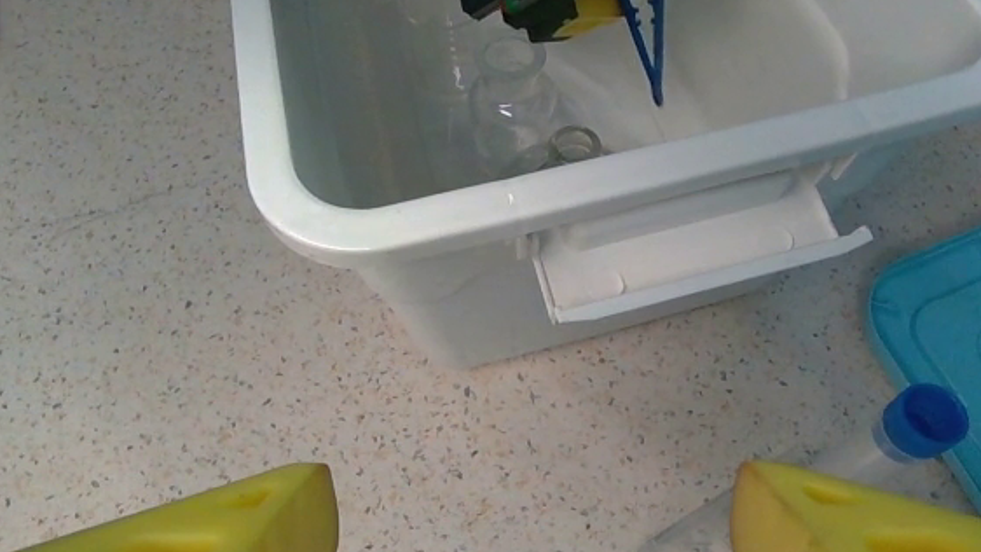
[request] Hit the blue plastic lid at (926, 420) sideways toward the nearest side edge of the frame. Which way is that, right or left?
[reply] right
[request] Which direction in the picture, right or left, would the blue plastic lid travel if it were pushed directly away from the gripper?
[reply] right
